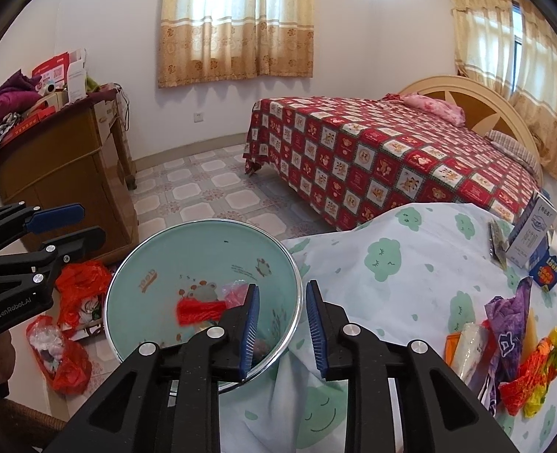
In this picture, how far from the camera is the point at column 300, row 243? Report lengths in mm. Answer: 473 mm
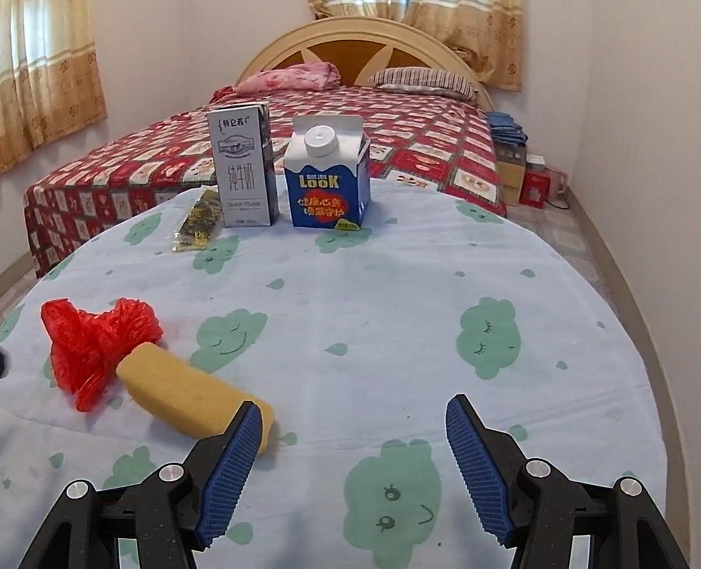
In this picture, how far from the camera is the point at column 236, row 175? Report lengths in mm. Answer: 330 mm
